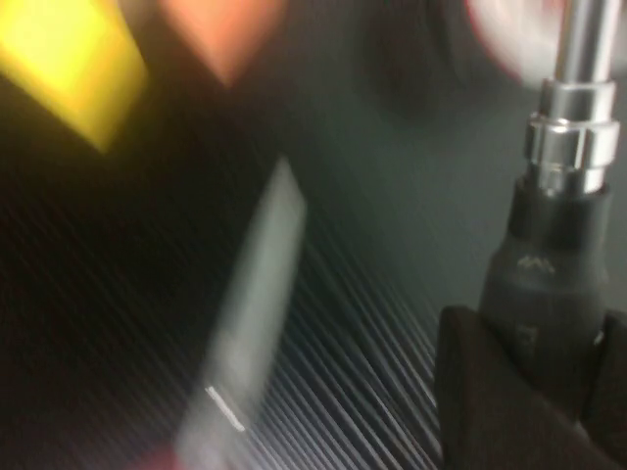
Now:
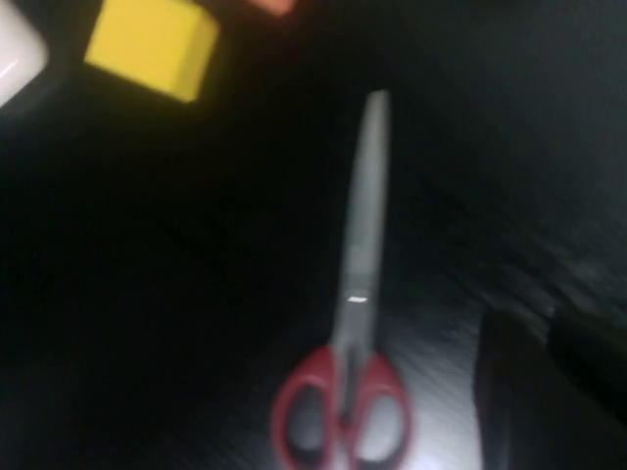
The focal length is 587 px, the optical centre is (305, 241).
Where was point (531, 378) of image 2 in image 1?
on the gripper
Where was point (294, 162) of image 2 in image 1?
[188, 242]
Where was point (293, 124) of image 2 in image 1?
[197, 205]
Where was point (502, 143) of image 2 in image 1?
[391, 275]
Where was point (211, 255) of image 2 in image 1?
[67, 321]
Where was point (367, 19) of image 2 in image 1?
[295, 125]
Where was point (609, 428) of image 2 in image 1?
on the gripper
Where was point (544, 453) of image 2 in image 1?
on the gripper
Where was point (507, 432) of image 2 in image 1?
on the gripper
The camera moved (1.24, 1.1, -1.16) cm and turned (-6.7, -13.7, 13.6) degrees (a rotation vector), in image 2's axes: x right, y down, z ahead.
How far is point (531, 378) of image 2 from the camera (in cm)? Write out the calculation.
Match in image 1: it moves with the camera, so can't triangulate
Depth: about 8.8 cm
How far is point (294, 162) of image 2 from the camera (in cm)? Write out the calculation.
Match in image 1: (188, 242)
Lens distortion: small
Without the rotation = (188, 242) rotated by (6.7, 13.7, -13.6) degrees = (324, 185)
Parallax in x = 324 - 294 = 30 px
Pixels from centre = 324 - 305 = 19 px
Depth = (focal length * move right - pixels from centre * move ahead) / parallax = (587 * 1.24 - 19 * (-1.16)) / 30 = (727.88 - (-22.04)) / 30 = 749.92 / 30 = 25.0 cm
